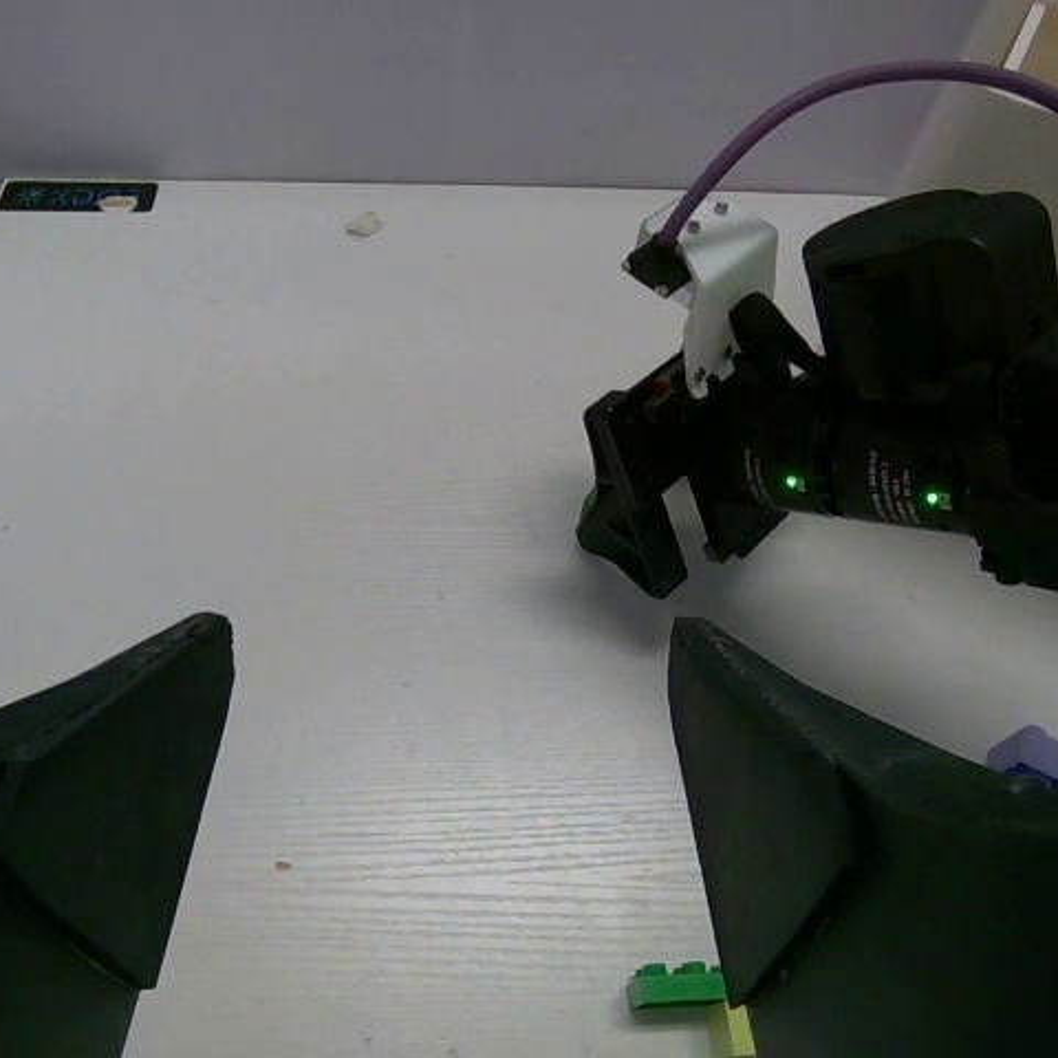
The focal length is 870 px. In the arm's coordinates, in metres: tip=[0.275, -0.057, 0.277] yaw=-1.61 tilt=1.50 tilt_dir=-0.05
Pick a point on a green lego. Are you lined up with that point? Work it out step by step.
Green lego: at (686, 986)
Going straight down, the gripper lands at: (423, 938)
Gap right in the picture: about 0.102 m
Gap up in the picture: about -0.022 m
Picture right, in the arm's axes = (cos(yaw), sin(yaw)) = (cos(-1.61), sin(-1.61)) = (-0.039, -0.999)
Picture up, in the arm's axes = (-sin(yaw), cos(yaw)) = (0.999, -0.039)
Move = gap right * picture right + gap up * picture up = 0.102 * (-0.039, -0.999) + (-0.022) * (0.999, -0.039) = (-0.026, -0.101) m
New position = tip + move = (0.275, -0.057) + (-0.026, -0.101) = (0.249, -0.158) m
Length of the move = sqrt((-0.026)^2 + (-0.101)^2) = 0.104 m
Lined up (within 0.02 m)? 0.104 >= 0.02, so no
